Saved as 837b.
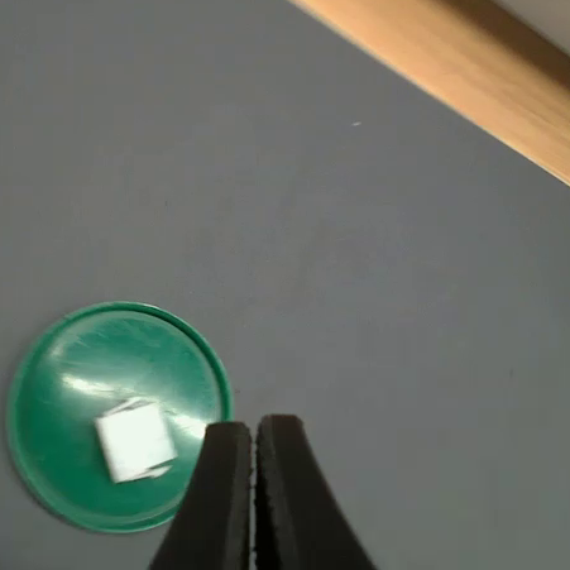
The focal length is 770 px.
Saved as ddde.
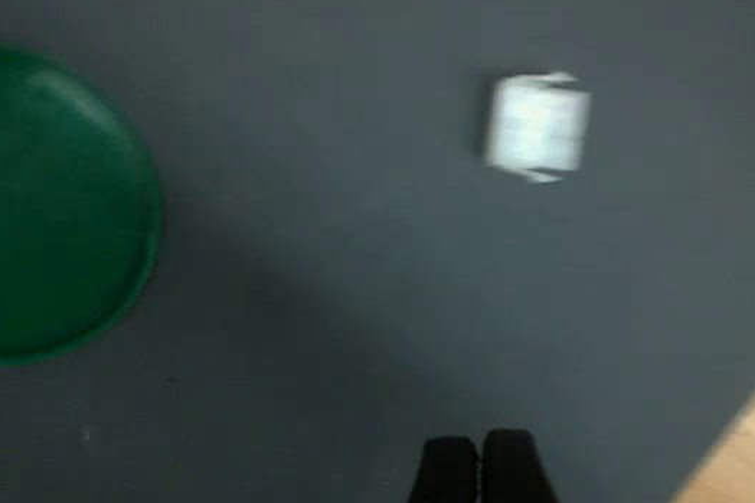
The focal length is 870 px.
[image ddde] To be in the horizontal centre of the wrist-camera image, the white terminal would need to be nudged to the left.
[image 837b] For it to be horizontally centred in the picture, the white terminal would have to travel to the right.
